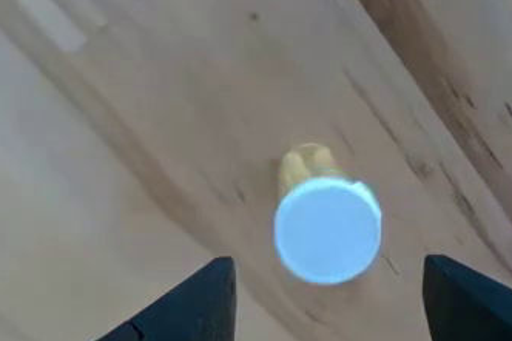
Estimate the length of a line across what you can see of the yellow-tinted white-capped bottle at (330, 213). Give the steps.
Physical size ≈ 2.6 cm
Opposite edges: (275, 213), (381, 213)
Size in pixels = 381 - 275 = 106 px
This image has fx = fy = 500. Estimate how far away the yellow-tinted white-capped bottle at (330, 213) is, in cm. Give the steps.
Depth = focal length · physical size / size in pixels = 500 · 2.6 / 106 = 12.3 cm
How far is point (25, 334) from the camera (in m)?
0.193
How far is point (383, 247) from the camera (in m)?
0.191
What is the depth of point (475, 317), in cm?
8.2
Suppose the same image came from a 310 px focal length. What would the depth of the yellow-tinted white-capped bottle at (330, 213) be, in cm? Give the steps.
Depth = focal length · physical size / size in pixels = 310 · 2.6 / 106 = 7.6 cm
